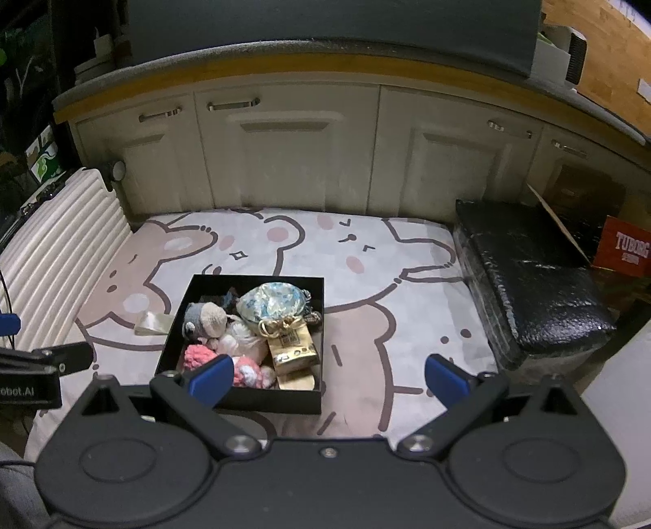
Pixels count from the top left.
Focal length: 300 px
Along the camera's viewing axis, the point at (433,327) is 44.8 cm out.
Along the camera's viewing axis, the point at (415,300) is 48.6 cm out.
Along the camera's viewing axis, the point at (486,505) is 3.5 cm out.
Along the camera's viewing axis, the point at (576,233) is 52.5 cm out.
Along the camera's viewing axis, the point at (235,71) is 39.8 cm out.
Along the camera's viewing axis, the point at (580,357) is 37.3 cm out.
